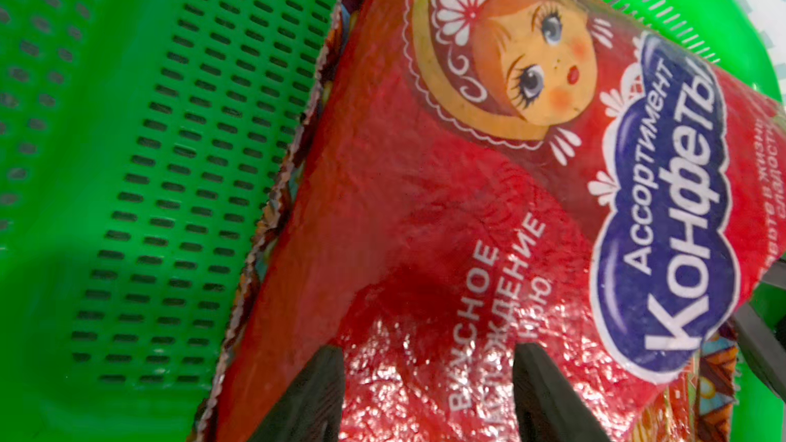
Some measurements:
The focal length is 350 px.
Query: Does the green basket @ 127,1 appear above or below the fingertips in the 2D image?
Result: above
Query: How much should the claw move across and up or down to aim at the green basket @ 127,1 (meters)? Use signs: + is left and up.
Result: [0.108, 0.083]
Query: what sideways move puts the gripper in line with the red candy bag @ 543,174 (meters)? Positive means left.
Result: -0.039
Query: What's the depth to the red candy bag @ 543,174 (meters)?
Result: 0.111
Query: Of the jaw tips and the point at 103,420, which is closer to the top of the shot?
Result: the jaw tips
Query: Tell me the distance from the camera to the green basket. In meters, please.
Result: 0.126
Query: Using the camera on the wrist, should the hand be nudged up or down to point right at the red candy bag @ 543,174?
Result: up
